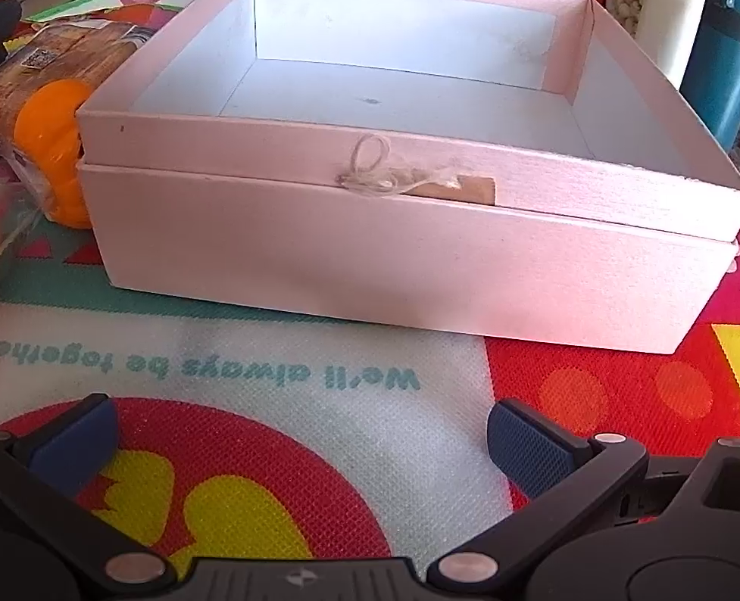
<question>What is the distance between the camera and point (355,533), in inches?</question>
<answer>5.1</answer>
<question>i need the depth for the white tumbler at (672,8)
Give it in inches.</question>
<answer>16.5</answer>
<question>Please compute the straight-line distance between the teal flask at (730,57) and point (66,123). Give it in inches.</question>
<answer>17.3</answer>
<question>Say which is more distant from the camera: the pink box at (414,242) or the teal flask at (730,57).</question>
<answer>teal flask</answer>
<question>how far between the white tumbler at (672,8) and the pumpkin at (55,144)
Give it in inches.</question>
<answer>20.4</answer>
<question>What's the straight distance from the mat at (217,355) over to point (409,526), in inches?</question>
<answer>3.0</answer>
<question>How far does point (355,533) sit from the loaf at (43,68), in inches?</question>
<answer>8.0</answer>
